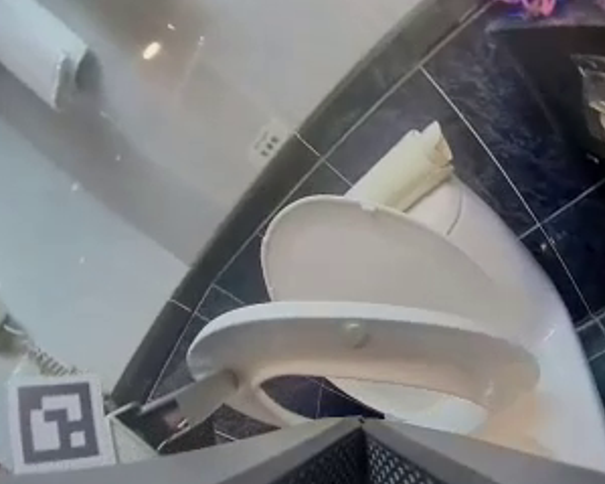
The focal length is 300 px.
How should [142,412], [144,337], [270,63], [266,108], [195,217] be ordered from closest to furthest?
1. [142,412]
2. [270,63]
3. [266,108]
4. [144,337]
5. [195,217]

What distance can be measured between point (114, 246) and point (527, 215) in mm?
920

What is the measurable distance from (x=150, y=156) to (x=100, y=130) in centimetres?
13.7

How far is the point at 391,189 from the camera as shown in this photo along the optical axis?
1.513 ft

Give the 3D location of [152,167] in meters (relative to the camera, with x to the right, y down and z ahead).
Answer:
(-0.325, -0.162, 0.645)

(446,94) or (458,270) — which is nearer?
(458,270)

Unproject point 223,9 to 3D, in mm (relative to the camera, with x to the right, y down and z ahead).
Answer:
(-140, -376, 443)

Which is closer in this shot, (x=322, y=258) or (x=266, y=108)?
(x=322, y=258)

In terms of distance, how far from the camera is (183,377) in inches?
24.30

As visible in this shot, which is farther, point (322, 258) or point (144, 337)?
point (144, 337)

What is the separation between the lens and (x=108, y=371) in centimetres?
53.3

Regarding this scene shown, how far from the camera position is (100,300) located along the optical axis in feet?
1.99

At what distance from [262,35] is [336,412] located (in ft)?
2.96

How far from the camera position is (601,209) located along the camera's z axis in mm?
456

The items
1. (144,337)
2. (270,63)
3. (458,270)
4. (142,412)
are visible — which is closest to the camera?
(142,412)

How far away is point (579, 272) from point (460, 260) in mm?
505

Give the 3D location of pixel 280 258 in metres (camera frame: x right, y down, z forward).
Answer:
(-0.034, 0.024, 0.465)

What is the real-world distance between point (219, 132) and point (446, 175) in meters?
0.41

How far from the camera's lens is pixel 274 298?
49.7cm

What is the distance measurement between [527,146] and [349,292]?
414mm

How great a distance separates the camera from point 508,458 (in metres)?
0.06

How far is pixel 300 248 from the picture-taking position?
0.45 m

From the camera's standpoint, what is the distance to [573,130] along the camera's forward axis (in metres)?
0.36
